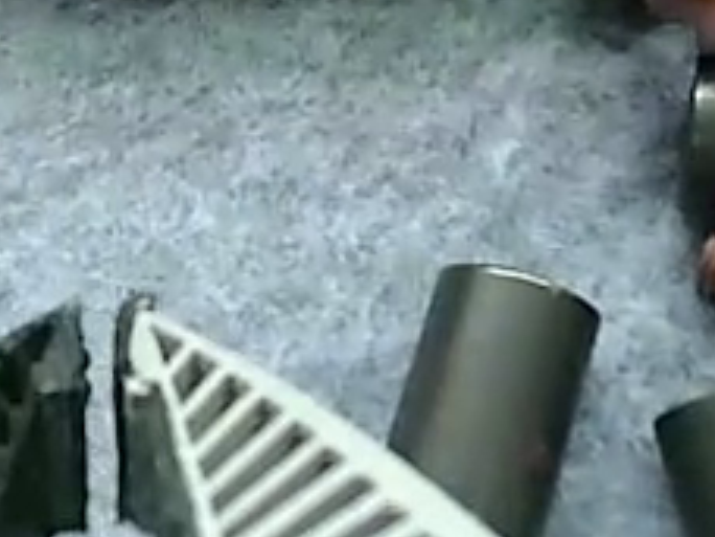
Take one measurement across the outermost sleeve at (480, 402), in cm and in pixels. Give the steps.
Real size ≈ 1.7 cm
Edges: (406, 382), (569, 427)
Size in the image = sqrt((569 - 406)^2 + (427 - 382)^2) = 169 px
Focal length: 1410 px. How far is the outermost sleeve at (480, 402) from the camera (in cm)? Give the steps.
Distance from the camera = focal length * real size / size in the image = 1410 * 1.7 / 169 = 14.2 cm
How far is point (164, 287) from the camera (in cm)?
17.2
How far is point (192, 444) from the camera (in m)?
0.110
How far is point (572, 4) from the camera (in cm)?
17.2
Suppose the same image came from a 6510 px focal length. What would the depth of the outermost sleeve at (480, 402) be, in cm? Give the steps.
Distance from the camera = focal length * real size / size in the image = 6510 * 1.7 / 169 = 65.5 cm
